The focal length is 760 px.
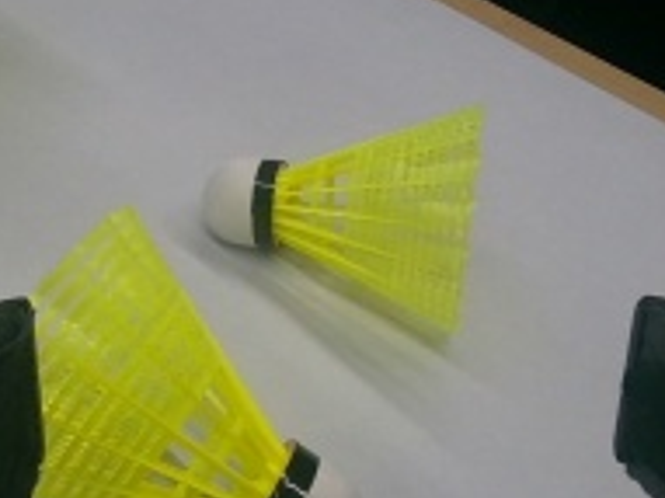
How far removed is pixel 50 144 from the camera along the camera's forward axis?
24.8cm

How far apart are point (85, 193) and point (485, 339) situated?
13.2cm

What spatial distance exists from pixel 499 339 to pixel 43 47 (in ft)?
0.67

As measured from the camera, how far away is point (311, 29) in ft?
1.22

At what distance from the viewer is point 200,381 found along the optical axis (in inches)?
5.47

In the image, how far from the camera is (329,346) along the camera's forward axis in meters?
0.21

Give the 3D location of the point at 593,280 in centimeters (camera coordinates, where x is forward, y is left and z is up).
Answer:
(27.5, -9.1, -1.1)

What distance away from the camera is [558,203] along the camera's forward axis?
30.9cm

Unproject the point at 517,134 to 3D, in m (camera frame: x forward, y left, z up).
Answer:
(0.345, -0.080, 0.050)

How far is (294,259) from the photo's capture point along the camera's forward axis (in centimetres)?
23.7

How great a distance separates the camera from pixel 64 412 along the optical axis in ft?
0.41

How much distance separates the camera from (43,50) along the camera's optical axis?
29.2 centimetres

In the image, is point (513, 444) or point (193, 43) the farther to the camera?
point (193, 43)

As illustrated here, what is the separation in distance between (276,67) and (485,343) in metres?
0.16

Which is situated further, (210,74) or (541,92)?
(541,92)

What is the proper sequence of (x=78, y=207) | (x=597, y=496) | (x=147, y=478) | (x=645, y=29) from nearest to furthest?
1. (x=147, y=478)
2. (x=597, y=496)
3. (x=78, y=207)
4. (x=645, y=29)

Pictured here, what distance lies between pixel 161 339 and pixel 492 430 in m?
0.11

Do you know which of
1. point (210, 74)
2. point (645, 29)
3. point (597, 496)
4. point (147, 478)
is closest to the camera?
point (147, 478)

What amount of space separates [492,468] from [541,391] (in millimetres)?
36

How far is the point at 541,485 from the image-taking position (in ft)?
0.65

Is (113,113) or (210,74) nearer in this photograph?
(113,113)

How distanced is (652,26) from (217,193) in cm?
154.9

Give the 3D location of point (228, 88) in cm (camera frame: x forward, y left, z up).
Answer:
(30.7, 4.3, 6.4)
